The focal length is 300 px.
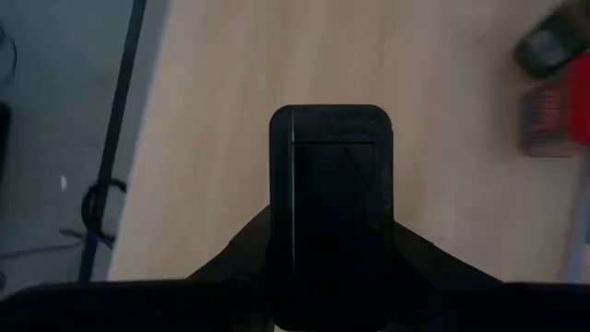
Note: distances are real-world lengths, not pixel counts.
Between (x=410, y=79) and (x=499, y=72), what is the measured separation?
0.275 ft

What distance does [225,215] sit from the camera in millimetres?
191

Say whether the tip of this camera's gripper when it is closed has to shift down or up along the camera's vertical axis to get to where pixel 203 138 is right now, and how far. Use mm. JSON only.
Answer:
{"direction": "up", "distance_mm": 39}

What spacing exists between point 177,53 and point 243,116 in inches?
2.77

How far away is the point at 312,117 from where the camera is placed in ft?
0.242

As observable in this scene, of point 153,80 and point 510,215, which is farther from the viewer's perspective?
point 510,215

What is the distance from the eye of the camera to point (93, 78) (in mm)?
1397

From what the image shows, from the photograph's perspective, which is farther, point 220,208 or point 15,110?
point 15,110

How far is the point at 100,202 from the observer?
1.324 meters

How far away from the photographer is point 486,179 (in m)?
0.289

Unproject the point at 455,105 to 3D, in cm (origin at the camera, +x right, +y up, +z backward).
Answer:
(16.2, 6.4, -30.2)

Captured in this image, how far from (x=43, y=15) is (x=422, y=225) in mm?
2054

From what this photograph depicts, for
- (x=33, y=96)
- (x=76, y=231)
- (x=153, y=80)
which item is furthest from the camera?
(x=33, y=96)

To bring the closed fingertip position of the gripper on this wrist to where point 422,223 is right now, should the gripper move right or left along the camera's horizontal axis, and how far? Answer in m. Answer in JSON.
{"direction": "right", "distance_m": 0.116}

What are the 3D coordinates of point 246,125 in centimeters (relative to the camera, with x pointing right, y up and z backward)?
(-3.3, 2.8, -19.3)

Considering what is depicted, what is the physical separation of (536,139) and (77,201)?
1645mm

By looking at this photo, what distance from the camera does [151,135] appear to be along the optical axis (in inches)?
8.22

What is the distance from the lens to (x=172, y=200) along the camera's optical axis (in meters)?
0.201

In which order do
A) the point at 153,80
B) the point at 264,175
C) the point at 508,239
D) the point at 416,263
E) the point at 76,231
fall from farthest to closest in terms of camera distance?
the point at 76,231 → the point at 508,239 → the point at 153,80 → the point at 264,175 → the point at 416,263

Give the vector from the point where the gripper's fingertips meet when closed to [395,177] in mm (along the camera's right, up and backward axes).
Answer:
(93, 10, -200)

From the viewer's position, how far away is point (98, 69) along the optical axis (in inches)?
54.96

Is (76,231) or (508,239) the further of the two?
(76,231)

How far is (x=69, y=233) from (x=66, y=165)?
1.043 feet

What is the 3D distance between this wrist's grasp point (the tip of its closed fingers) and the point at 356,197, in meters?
0.040

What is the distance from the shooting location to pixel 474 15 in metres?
0.304

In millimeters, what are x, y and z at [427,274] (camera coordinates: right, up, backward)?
(27, -22, -61)

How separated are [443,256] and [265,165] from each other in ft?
0.437
